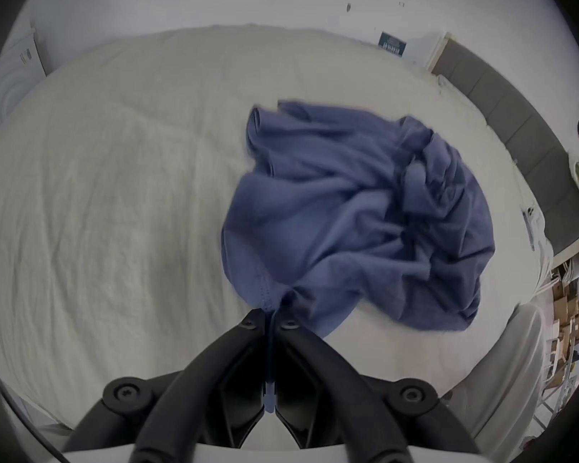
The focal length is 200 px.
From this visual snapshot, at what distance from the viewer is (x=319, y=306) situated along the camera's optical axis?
0.147 meters

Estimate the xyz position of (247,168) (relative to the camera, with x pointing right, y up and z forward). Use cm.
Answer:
(-3.9, 6.0, 18.5)

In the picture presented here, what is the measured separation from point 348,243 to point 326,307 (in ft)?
0.180

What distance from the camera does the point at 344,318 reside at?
15.3 cm

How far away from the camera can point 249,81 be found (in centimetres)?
25.4

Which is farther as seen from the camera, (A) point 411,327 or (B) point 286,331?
(A) point 411,327

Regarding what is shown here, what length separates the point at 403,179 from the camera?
187 millimetres

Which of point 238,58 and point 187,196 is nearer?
point 187,196

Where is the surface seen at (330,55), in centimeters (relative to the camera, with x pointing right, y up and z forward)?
(12.1, 46.2, 39.8)

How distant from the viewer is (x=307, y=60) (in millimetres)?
343

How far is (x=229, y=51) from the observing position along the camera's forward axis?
1.018ft

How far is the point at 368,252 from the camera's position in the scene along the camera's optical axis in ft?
0.544

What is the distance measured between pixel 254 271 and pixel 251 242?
23 mm

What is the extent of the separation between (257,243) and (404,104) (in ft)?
1.477

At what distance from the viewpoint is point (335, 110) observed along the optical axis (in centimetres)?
21.5

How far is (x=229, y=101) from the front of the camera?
0.222 meters

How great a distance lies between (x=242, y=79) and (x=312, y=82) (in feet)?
0.406

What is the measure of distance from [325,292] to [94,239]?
20.4 centimetres

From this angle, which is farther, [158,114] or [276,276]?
[158,114]

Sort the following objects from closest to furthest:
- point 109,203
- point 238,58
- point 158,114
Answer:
point 109,203 < point 158,114 < point 238,58

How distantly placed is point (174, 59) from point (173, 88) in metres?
0.160

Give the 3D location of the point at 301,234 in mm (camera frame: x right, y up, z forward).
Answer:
(10, -2, 160)

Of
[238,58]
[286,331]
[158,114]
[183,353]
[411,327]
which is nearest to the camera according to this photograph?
[286,331]
